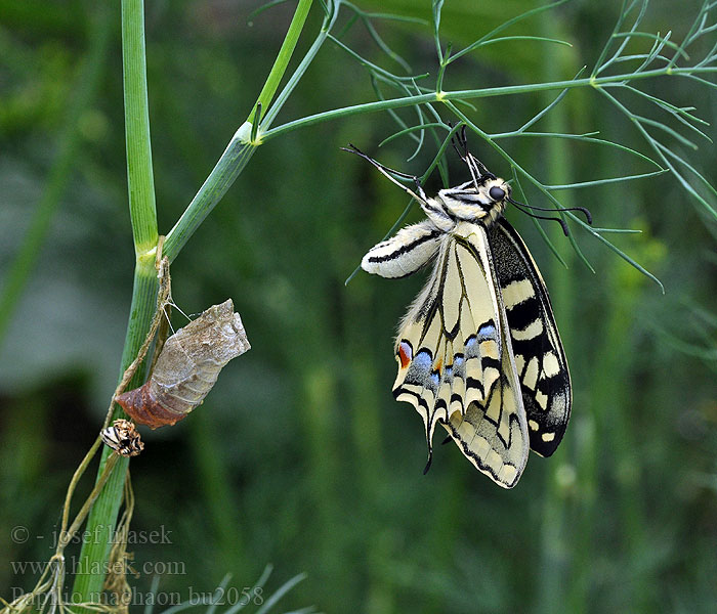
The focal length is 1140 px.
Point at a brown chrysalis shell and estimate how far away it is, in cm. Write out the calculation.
Location: (187, 367)
Edge pixels: (137, 421), (238, 313)
Size in the image = sqrt((238 - 137)**2 + (421 - 313)**2) = 148 px
Real size ~ 2.1 cm
Distance from the camera = focal length * real size / size in the image = 1140 * 2.1 / 148 = 16.2 cm
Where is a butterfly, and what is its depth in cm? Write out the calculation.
Location: (476, 326)
Edge pixels: (455, 142), (513, 483)
Size in the image = sqrt((513 - 455)**2 + (483 - 142)**2) = 346 px
Real size ~ 6.4 cm
Distance from the camera = focal length * real size / size in the image = 1140 * 6.4 / 346 = 21.1 cm
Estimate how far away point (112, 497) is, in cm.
16.9
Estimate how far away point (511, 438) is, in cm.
20.5
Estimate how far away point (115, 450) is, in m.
0.166
